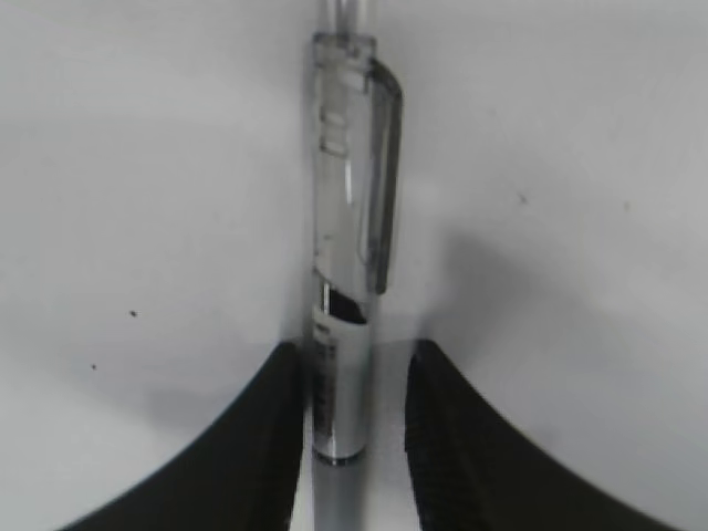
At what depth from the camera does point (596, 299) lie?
111mm

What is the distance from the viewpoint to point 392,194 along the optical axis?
101mm

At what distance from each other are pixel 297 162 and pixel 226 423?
0.048 m

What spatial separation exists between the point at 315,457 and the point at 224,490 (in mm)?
55

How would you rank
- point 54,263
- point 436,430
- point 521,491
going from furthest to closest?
point 54,263 > point 436,430 > point 521,491

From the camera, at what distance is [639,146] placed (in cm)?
10.0

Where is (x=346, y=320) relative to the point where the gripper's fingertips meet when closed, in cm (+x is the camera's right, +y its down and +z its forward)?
(-0.1, -1.1, -1.5)

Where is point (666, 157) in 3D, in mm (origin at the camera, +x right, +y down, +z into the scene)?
(57, -16, 101)

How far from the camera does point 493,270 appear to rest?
10.9 centimetres

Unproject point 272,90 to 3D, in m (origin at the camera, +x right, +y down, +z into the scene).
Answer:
(-0.015, -0.028, 0.099)

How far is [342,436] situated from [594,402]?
2.20 inches

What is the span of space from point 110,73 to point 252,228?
3.8 centimetres

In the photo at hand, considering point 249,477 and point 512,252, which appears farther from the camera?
point 512,252

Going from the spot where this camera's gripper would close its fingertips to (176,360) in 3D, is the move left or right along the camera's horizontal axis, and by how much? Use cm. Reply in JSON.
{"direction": "left", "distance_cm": 3.8}

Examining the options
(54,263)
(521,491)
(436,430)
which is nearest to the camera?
(521,491)

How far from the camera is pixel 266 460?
0.079 metres

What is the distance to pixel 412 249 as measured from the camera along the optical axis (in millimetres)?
108

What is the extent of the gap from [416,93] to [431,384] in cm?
5.2

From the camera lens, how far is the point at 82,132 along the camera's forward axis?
0.103 meters

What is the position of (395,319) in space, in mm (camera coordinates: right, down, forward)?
(8, 16, 114)

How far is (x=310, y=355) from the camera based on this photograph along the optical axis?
11.7 cm

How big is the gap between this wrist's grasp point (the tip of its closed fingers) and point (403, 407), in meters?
0.016

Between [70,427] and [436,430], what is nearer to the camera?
[436,430]

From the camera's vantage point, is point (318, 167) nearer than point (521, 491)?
No

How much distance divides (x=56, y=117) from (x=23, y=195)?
1.8 centimetres

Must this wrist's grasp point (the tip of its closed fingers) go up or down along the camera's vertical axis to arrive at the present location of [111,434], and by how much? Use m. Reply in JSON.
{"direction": "down", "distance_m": 0.019}

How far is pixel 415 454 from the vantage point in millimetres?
108
